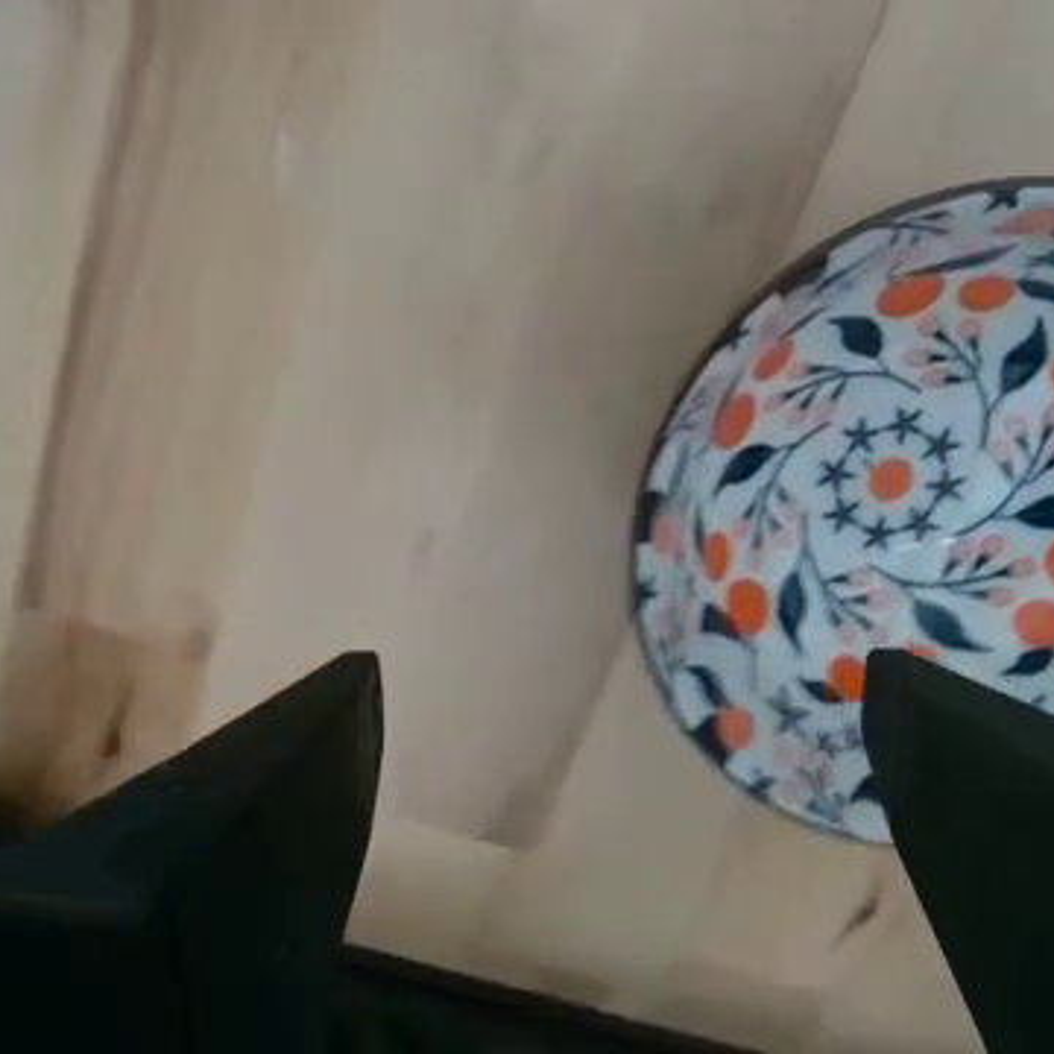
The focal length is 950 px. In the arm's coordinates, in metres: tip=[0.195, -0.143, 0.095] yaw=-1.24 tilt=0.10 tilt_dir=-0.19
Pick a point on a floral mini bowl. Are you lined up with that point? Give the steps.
Floral mini bowl: at (996, 472)
Where the gripper would land: (571, 495)
Gap right in the image ≈ 0.089 m
Gap up in the image ≈ 0.007 m
Image right, in the arm's axes = (cos(yaw), sin(yaw)) = (cos(-1.24), sin(-1.24)) = (0.325, -0.946)
Image up, in the arm's axes = (-sin(yaw), cos(yaw)) = (0.946, 0.325)
Move = gap right · image right + gap up · image up = 0.089 · (0.325, -0.946) + 0.007 · (0.946, 0.325) = (0.036, -0.082) m
New position = tip + move = (0.195, -0.143) + (0.036, -0.082) = (0.231, -0.225) m
Distance to move = √(0.036² + (-0.082)²) = 0.090 m
Lined up (within 0.02 m)? 0.090 ≥ 0.02, so no
